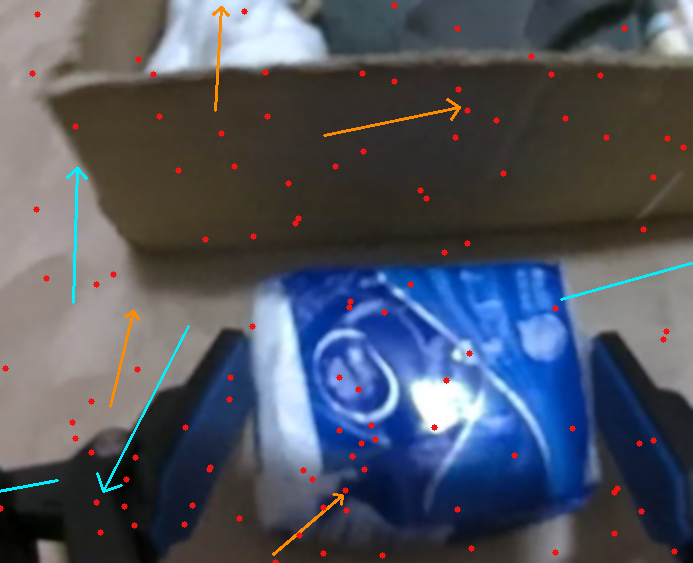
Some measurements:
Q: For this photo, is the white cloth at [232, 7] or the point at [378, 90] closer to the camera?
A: point at [378, 90]
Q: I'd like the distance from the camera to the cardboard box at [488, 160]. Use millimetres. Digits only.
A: 100
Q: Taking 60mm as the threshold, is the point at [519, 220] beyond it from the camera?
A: Yes
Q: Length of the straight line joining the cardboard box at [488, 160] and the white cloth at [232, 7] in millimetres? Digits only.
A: 71
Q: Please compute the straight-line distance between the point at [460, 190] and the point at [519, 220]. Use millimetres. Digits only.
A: 25
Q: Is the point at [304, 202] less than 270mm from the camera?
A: Yes
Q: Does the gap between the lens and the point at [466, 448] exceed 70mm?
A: Yes
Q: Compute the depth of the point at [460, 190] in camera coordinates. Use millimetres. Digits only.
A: 111
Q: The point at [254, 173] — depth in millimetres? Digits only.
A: 99
